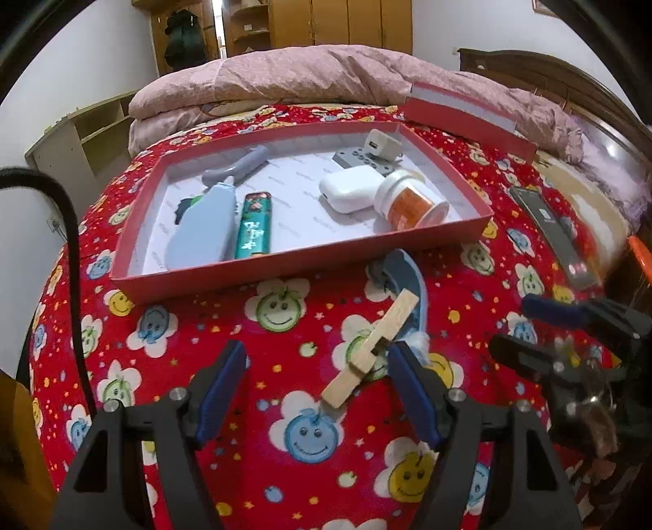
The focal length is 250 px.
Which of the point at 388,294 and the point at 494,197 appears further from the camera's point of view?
the point at 494,197

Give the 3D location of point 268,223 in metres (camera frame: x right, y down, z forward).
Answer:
(-0.034, -0.040, 0.175)

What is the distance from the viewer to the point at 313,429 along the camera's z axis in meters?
0.109

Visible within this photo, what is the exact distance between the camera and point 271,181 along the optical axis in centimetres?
22.0

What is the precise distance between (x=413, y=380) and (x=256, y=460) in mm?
86

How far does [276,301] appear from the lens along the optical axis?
15.0 cm

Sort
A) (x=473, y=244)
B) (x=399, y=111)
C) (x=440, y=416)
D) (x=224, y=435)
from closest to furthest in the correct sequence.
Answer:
(x=440, y=416), (x=224, y=435), (x=473, y=244), (x=399, y=111)

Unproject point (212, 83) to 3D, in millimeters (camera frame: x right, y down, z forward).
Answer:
(-295, -556, 506)

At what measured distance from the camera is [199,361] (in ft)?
0.420

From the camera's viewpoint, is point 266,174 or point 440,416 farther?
point 266,174

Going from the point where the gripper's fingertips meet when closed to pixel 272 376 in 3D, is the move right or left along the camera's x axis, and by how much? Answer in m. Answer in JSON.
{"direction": "left", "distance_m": 0.023}

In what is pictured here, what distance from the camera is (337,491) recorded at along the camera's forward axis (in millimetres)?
88

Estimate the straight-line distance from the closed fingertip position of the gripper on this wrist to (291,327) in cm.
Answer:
1.8

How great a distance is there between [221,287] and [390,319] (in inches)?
4.05

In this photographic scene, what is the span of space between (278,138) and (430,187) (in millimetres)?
168

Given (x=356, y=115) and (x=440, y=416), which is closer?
(x=440, y=416)

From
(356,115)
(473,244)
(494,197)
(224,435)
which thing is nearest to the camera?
(224,435)

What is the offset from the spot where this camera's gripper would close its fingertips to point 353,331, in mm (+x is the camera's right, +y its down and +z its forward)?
(22, -5, 8)

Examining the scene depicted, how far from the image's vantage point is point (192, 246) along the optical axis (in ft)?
0.477

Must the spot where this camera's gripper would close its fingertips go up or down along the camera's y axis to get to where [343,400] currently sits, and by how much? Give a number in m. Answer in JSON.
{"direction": "down", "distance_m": 0.024}

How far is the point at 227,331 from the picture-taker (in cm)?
13.9

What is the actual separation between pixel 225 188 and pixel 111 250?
134 millimetres

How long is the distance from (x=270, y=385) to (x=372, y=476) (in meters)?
0.072

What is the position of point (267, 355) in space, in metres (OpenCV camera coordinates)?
(-0.027, 0.042, 0.131)

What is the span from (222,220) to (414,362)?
0.142m

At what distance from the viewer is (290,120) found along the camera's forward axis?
0.396m

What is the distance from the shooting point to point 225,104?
563 millimetres
